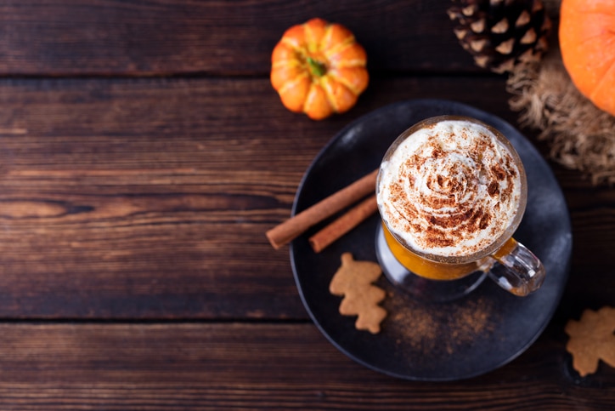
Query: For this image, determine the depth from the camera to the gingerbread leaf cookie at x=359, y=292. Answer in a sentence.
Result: Looking through the camera, the gingerbread leaf cookie at x=359, y=292 is about 514 mm away.
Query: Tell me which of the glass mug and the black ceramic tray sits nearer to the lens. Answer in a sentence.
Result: The nearer to the camera, of the glass mug and the black ceramic tray, is the glass mug.
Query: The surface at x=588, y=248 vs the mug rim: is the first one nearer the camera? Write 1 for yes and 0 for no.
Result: 0
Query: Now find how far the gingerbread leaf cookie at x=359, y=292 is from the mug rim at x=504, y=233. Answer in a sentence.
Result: distance from the mug rim at x=504, y=233 to the gingerbread leaf cookie at x=359, y=292 is roughly 106 mm
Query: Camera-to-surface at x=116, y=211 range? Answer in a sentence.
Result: The surface at x=116, y=211 lies at roughly 546 mm from the camera.
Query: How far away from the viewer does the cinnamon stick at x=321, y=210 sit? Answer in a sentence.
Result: The depth of the cinnamon stick at x=321, y=210 is 511 mm.
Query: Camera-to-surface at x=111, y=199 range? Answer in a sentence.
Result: From the look of it, the surface at x=111, y=199 is 547 mm from the camera.
